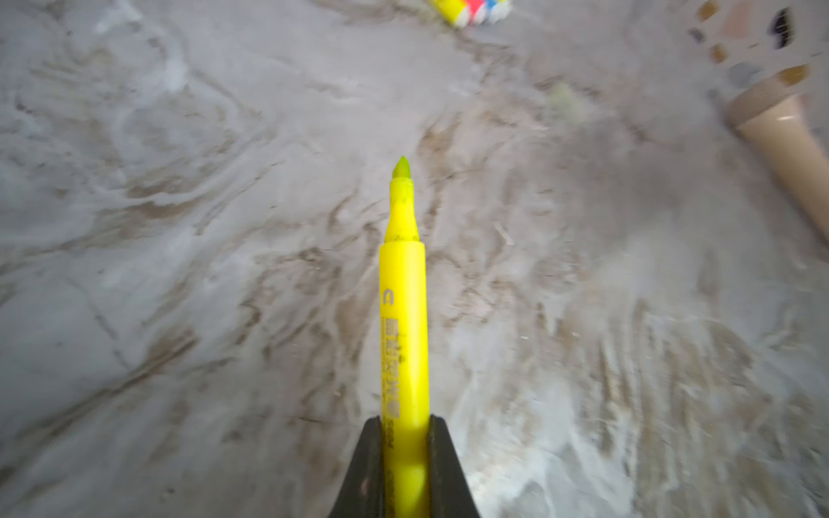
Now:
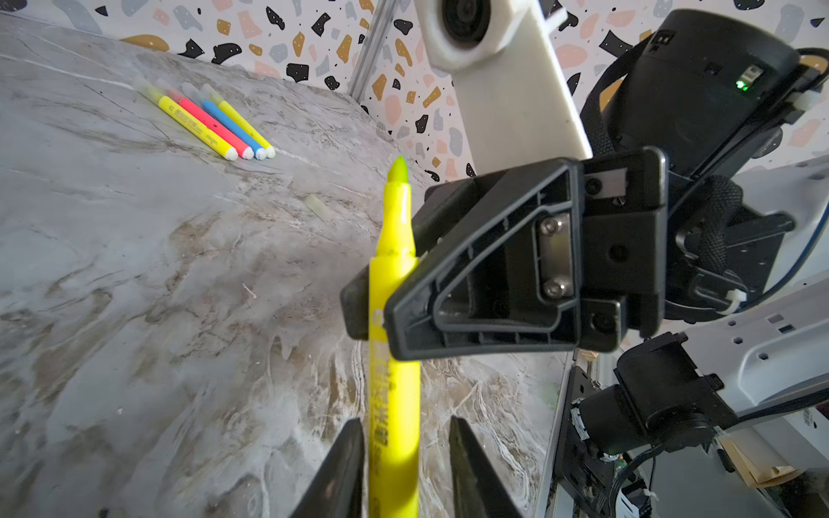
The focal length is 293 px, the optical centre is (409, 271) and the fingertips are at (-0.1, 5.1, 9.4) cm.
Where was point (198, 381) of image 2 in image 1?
[472, 355]
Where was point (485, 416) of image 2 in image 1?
[785, 452]
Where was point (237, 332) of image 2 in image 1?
[500, 292]
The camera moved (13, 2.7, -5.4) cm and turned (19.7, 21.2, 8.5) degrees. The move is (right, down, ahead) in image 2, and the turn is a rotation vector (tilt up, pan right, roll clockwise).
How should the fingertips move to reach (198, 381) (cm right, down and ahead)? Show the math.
In image 1: (472, 355)
Lens distortion: small
With the camera's turn undone = (472, 355) rotated by (-19.7, -21.2, -8.5) degrees = (385, 475)
Parallax in x = 385 - 198 = 187 px
Pixels from centre = 385 - 409 = -24 px
Depth = (focal length * move right - pixels from centre * move ahead) / parallax = (293 * 13 - (-24) * (-5.4)) / 187 = (3809 - 129.6) / 187 = 3679.4 / 187 = 19.7 cm
Right of the camera ≈ -14.2 cm
Down from the camera ≈ 6.9 cm
From the fingertips = (right, down, depth) - fingertips = (-14.2, 6.9, 19.7) - (-0.1, 5.1, 9.4) = (-14.1, 1.8, 10.3) cm
If I closed now, would that point be between the fingertips? no
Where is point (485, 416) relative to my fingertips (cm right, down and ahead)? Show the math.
In image 1: (785, 452)
Lens distortion: small
With the camera's turn undone = (785, 452) rotated by (-19.7, -21.2, -8.5) degrees = (654, 478)
Parallax in x = 654 - 485 = 169 px
Pixels from centre = 654 - 409 = 245 px
Depth = (focal length * move right - pixels from centre * move ahead) / parallax = (293 * 13 - 245 * (-5.4)) / 169 = (3809 - (-1323)) / 169 = 5132 / 169 = 30.4 cm
Right of the camera ≈ 7.9 cm
Down from the camera ≈ 14.0 cm
From the fingertips = (right, down, depth) - fingertips = (7.9, 14.0, 30.4) - (-0.1, 5.1, 9.4) = (8.0, 8.9, 21.0) cm
If I closed now, would that point be between the fingertips? no
